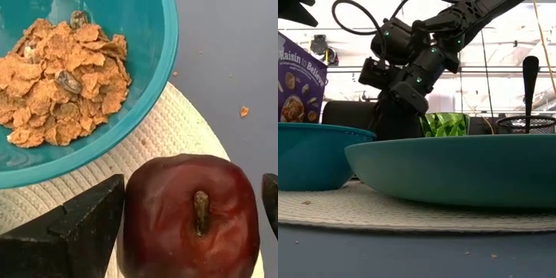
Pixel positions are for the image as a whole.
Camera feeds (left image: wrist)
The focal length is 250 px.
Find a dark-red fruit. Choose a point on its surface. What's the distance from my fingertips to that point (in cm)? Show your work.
Where the fingertips would meet: pixel (191, 182), depth ≈ 10.9 cm
Dark-red fruit: pixel (189, 220), depth ≈ 9.0 cm
Forward = object depth - fingertip depth = 9.0 - 10.9 = -1.9 cm
Right of the fingertips ≈ -0.3 cm
Down from the fingertips ≈ 1.0 cm
Straight-line distance = √(forward² + right² + down²) = √((-1.9)² + (-0.3)² + 1.0²) = 2.2 cm
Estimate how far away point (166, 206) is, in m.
0.090
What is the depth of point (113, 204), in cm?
8.9
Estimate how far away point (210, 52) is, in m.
0.197
